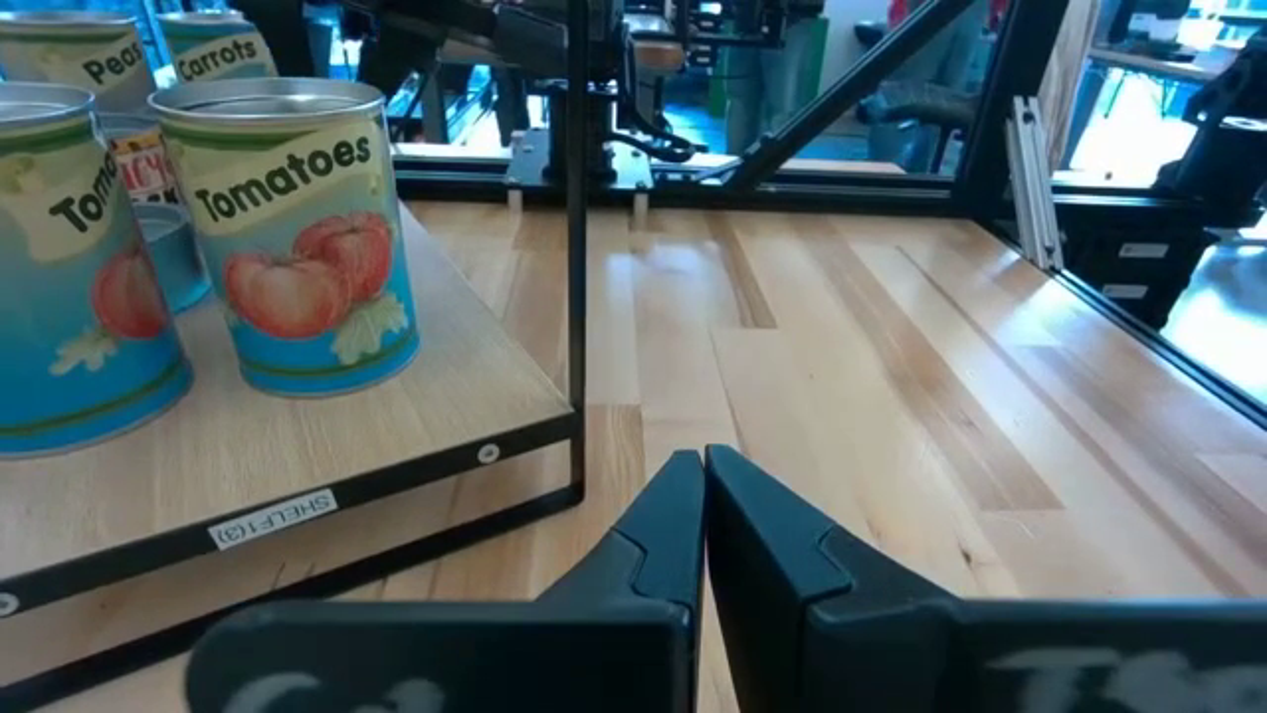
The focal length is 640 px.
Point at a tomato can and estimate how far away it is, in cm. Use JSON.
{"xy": [297, 226], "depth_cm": 20.1}
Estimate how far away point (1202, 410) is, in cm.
33.7
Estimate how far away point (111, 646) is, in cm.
19.5
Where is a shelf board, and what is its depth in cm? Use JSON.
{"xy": [260, 456], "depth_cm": 20.6}
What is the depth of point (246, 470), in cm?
20.0
